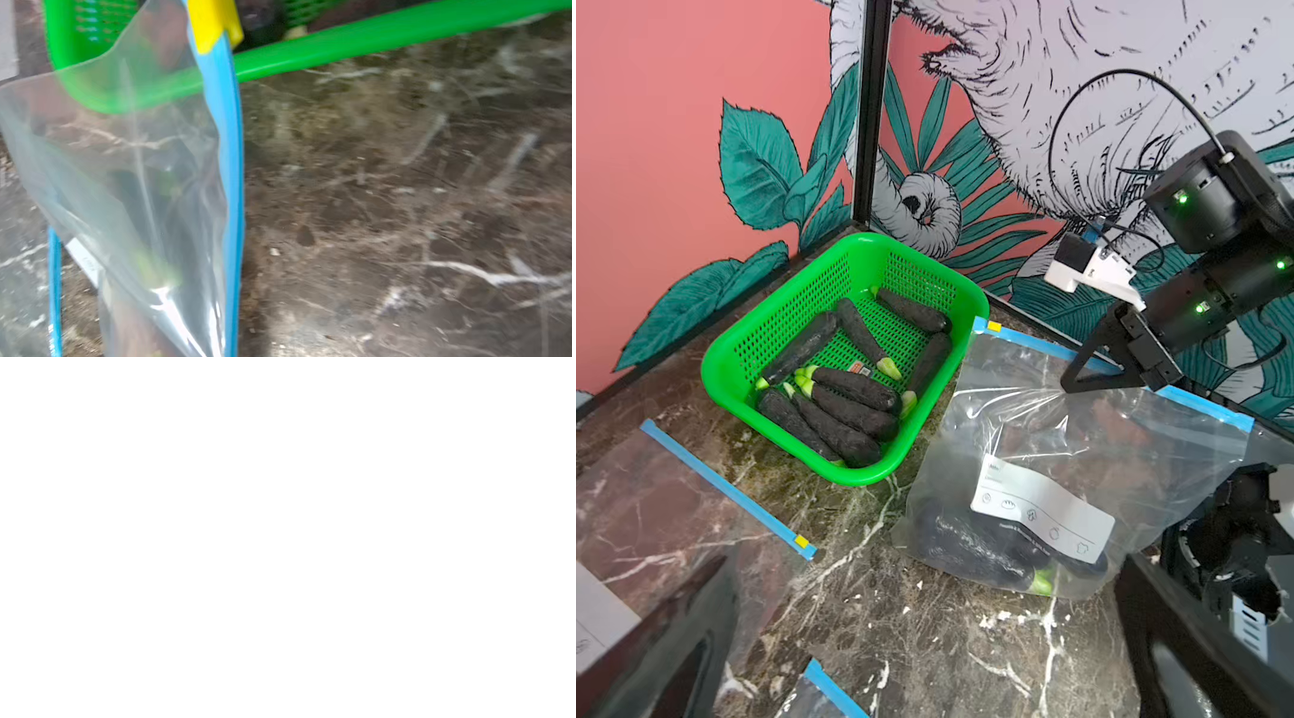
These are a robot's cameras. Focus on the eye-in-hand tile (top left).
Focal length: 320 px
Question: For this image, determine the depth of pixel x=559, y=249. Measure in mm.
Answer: ~247 mm

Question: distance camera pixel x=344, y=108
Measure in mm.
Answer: ~276 mm

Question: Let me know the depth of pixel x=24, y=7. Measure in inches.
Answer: ~13.8 in

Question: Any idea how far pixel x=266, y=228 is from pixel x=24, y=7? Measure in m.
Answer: ~0.387 m

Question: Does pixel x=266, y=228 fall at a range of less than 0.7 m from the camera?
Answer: yes

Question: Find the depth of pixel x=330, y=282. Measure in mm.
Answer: ~273 mm

